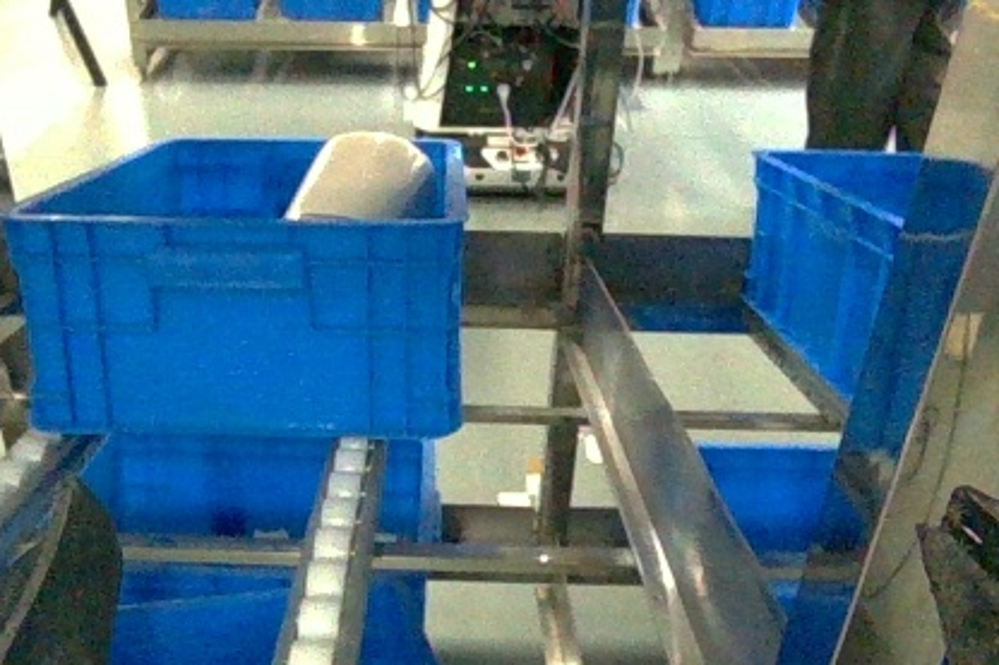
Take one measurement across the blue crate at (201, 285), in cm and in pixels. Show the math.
Physical span: about 30.0 cm
Edge pixels: (19, 283), (458, 290)
Apparent span = sqrt((458 - 19)^2 + (290 - 283)^2) = 439 px
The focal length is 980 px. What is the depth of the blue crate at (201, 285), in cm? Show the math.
Distance from the camera = focal length * physical span / apparent span = 980 * 30.0 / 439 = 67.0 cm
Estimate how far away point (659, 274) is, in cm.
105.8
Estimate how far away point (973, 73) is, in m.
0.241
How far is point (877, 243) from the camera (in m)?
0.736
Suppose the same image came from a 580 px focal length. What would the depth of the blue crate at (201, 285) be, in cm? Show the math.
Distance from the camera = focal length * physical span / apparent span = 580 * 30.0 / 439 = 39.6 cm
